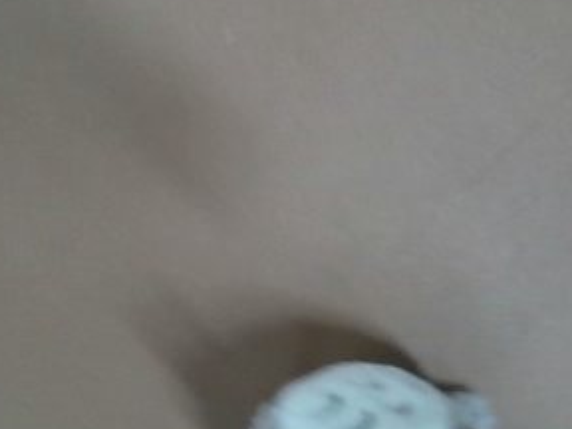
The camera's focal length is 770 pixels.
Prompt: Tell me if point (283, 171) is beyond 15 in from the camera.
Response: No

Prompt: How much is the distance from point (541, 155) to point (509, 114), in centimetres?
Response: Approx. 2.0 cm

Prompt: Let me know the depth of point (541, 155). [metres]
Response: Approx. 0.281 m

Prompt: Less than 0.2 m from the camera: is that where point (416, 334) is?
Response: No

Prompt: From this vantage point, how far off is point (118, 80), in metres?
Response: Approx. 0.259 m

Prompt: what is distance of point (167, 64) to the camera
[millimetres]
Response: Approx. 260 mm

